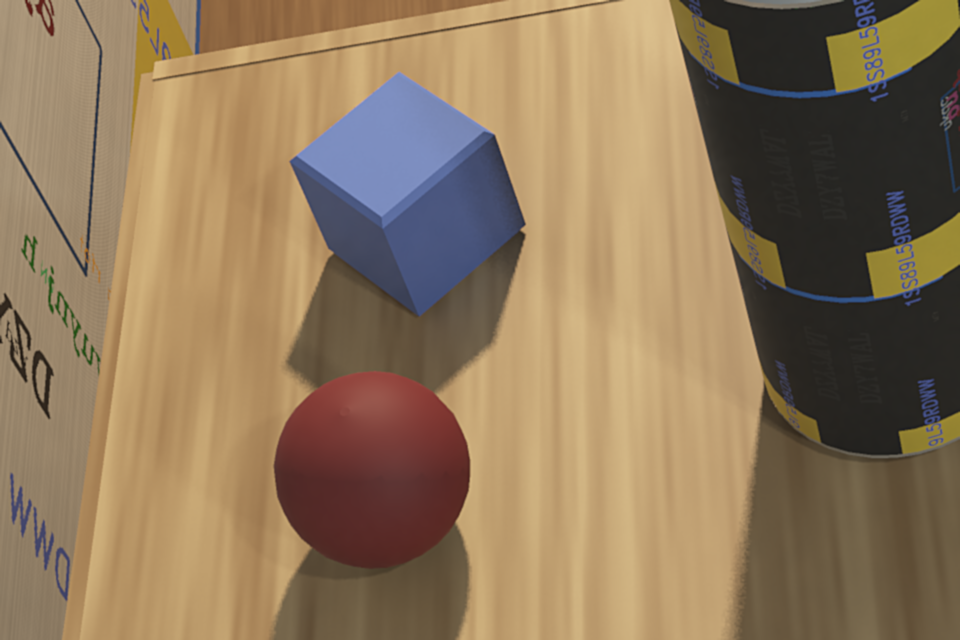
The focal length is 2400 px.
1. Work out how far the ball @ (372,470) is from the camera's viewpoint. [millimetres] Return JSON.
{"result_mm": 465}
2. Along the viewing direction, how far away is the surface at (869,64) in millimetres? Return JSON.
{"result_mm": 393}
3. camera to the cube @ (409,192) distance pls
[millimetres] Return JSON.
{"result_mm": 513}
4. How distant is the surface at (590,137) from the surface at (403,227) in millimetres? Return JSON.
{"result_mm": 64}
5. Any idea how far the cube @ (409,192) is from the ball @ (372,470) in millimetres? Return JSON.
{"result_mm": 74}
6. Depth estimate for the surface at (728,575), please. [millimetres] Return JSON.
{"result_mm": 473}
7. How much extra depth does the surface at (398,124) have over the surface at (837,363) in millimetres? Return JSON.
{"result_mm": 72}
